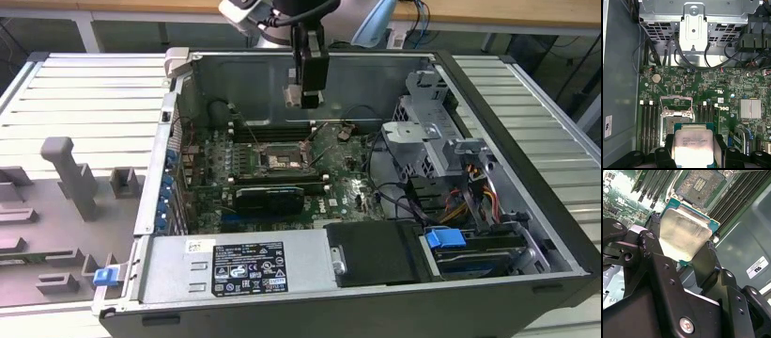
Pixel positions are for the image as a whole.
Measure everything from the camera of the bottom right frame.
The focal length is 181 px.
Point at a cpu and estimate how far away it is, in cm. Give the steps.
Pixel: (684, 233)
Endpoints: (660, 221), (703, 245)
Size in pixels = sqrt((703 - 660)^2 + (245 - 221)^2) = 49 px
True size ≈ 4.1 cm
Depth = focal length * true size / size in pixels = 181 * 4.1 / 49 = 15.1 cm
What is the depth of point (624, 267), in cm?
10.9
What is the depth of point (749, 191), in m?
0.279
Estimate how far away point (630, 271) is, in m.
0.108
